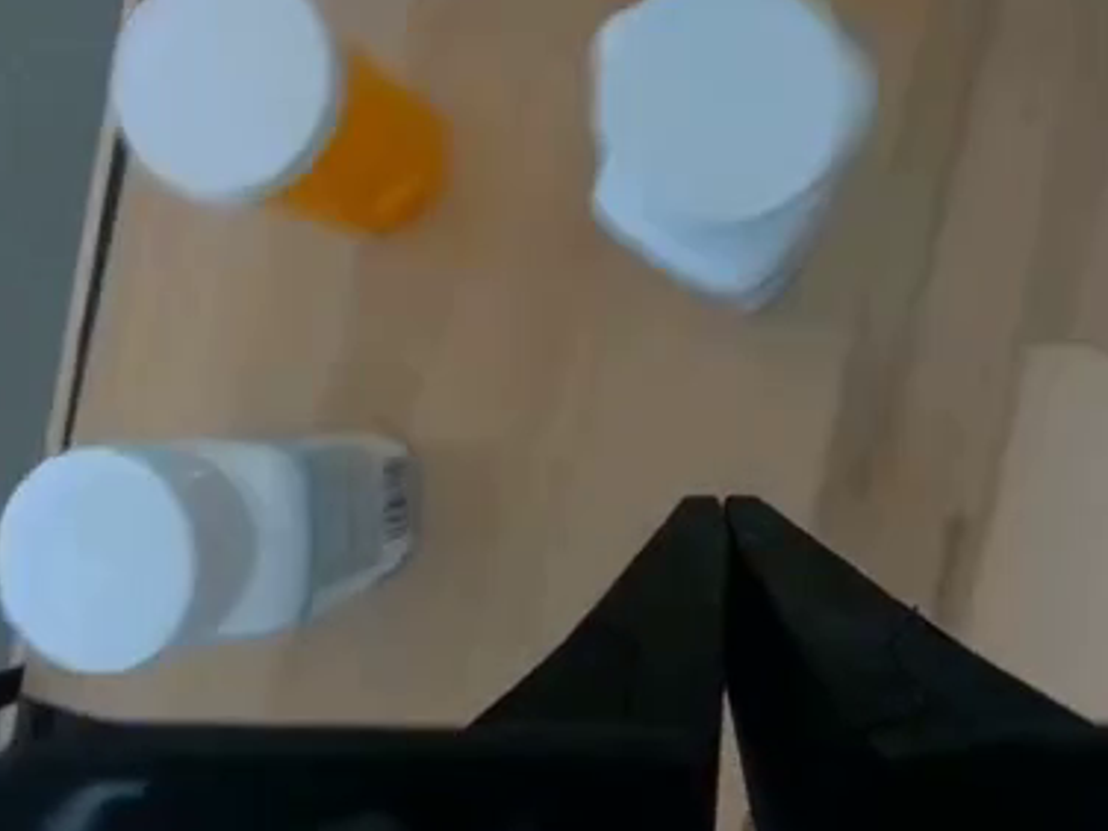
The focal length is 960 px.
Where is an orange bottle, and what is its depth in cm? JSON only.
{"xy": [266, 119], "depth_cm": 17.7}
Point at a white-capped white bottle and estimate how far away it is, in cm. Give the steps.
Location: (187, 540)
Edges: (201, 440), (213, 640)
Size in pixels = √((213 − 201)² + (640 − 440)²) = 200 px
Physical size ≈ 3.5 cm
Distance from the camera = focal length × physical size / size in pixels = 960 × 3.5 / 200 = 16.8 cm
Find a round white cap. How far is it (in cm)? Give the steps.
Location: (225, 66)
Edges: (127, 145), (319, 18)
Size in pixels = √((319 − 127)² + (145 − 18)²) = 230 px
Physical size ≈ 4.4 cm
Distance from the camera = focal length × physical size / size in pixels = 960 × 4.4 / 230 = 18.4 cm
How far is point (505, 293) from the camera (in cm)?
23.5
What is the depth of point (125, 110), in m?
0.18
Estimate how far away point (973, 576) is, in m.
0.26
